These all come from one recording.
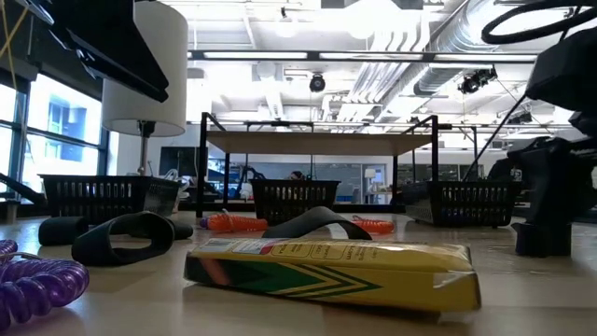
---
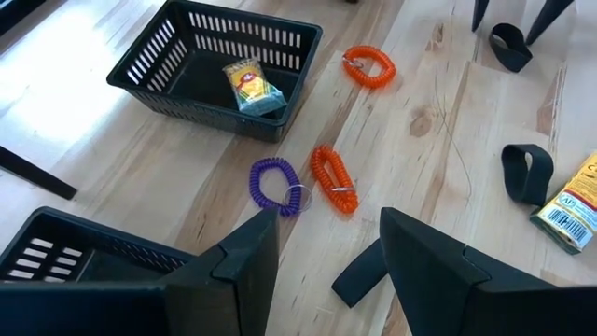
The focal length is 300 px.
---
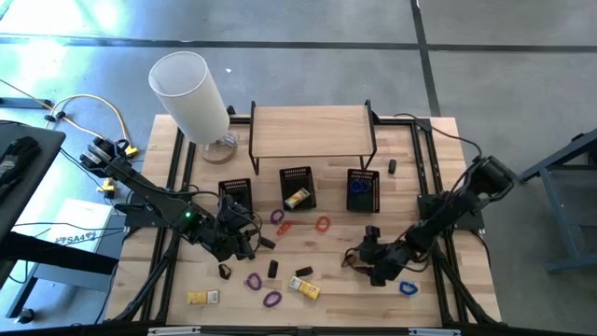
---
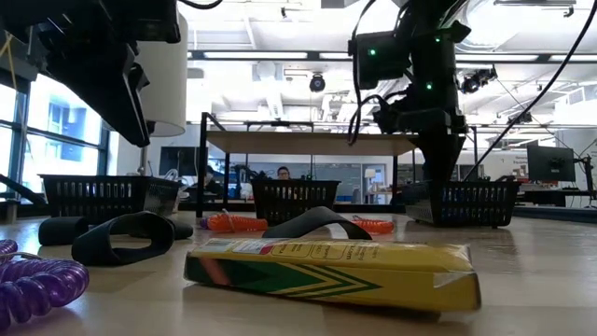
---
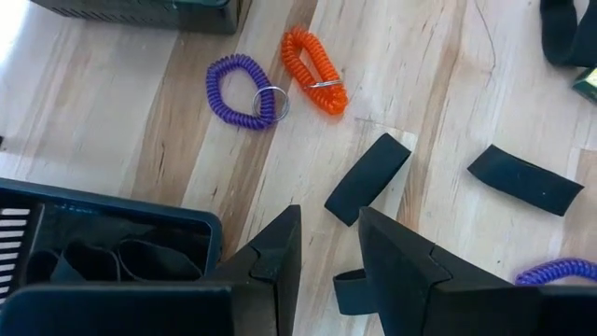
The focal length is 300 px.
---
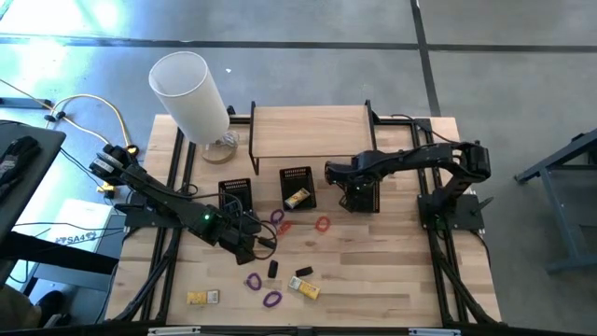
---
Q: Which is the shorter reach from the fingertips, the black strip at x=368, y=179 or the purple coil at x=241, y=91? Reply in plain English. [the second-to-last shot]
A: It would be the black strip.
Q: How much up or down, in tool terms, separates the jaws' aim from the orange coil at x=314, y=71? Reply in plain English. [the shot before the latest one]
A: Around 4.9 cm up, I think.
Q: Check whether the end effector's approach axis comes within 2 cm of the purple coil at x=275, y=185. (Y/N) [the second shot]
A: N
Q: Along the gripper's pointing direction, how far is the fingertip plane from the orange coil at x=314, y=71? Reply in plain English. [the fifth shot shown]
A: Close to 11.1 cm.
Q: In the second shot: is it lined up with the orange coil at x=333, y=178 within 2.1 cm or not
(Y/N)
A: N
